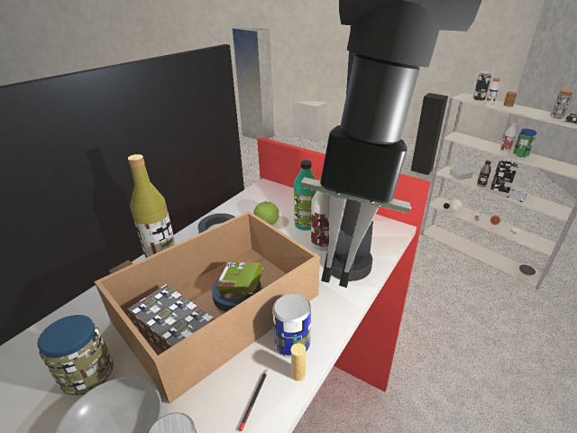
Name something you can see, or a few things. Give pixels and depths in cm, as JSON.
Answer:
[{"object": "box", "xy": [167, 317], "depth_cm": 77.7}, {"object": "jar", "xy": [75, 354], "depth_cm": 66.3}, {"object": "bottle", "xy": [149, 211], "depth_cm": 88.3}, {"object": "can", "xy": [291, 323], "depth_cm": 69.5}]

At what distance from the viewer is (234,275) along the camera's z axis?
86.5cm

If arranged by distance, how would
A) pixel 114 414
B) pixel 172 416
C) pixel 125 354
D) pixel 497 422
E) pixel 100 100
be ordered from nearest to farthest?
1. pixel 172 416
2. pixel 114 414
3. pixel 125 354
4. pixel 100 100
5. pixel 497 422

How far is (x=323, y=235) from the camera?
1.008 m

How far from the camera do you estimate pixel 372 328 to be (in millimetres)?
1453

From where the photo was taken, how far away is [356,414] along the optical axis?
5.023ft

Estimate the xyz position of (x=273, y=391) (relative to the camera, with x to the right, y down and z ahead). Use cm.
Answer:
(-2.6, 32.5, 69.6)

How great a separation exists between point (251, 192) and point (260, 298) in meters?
0.627

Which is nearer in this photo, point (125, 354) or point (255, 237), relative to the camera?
point (125, 354)

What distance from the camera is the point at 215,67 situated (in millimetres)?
1204

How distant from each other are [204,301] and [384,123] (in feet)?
2.296

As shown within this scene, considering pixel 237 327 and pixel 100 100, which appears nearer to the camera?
pixel 237 327

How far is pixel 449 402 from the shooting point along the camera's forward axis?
1546mm

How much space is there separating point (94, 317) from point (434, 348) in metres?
1.520

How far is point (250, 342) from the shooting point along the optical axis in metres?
0.781

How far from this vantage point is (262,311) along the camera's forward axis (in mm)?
768

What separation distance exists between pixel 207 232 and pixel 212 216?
24.0 cm

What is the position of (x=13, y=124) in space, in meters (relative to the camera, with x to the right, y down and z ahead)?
(-0.555, -0.186, 0.815)
